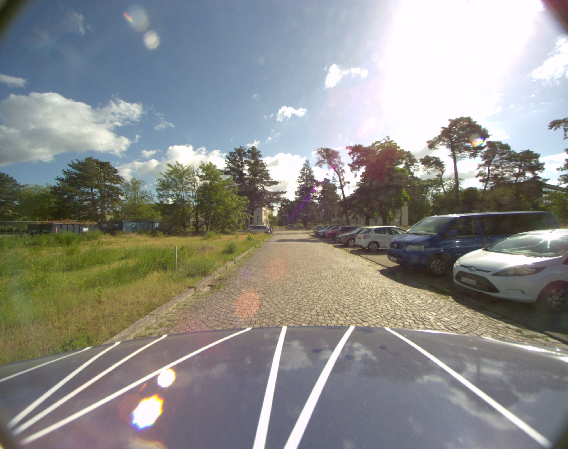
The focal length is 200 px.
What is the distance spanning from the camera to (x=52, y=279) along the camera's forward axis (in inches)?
217

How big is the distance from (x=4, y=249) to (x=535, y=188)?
7273 centimetres

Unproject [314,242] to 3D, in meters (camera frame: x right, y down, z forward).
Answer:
(2.88, 1.53, 19.84)

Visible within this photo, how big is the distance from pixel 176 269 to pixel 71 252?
26.0 feet

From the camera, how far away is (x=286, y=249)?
547 inches

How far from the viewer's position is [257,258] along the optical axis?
33.2 ft

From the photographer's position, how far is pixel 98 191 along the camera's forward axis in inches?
1900

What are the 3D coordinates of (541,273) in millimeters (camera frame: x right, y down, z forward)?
(4723, 860, 3676)

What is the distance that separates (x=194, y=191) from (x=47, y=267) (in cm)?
2295

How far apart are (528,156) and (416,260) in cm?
6440

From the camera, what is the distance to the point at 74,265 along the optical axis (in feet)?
21.4

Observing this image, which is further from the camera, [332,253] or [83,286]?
[332,253]

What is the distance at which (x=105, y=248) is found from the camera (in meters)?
13.2

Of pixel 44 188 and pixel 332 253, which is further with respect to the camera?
pixel 44 188

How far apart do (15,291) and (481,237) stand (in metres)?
11.7

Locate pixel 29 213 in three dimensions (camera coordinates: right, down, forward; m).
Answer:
(-64.68, -3.43, 50.43)

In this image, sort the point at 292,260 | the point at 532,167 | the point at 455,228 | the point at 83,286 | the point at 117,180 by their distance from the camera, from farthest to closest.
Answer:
the point at 117,180 > the point at 532,167 > the point at 292,260 > the point at 455,228 > the point at 83,286

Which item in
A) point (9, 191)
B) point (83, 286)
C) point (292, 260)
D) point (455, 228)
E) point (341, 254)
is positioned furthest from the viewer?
point (9, 191)

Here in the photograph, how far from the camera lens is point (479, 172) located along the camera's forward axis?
50592 millimetres

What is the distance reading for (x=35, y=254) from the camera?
378 inches

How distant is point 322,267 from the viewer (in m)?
8.08

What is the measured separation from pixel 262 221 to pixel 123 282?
241ft

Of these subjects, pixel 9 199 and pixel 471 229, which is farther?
pixel 9 199
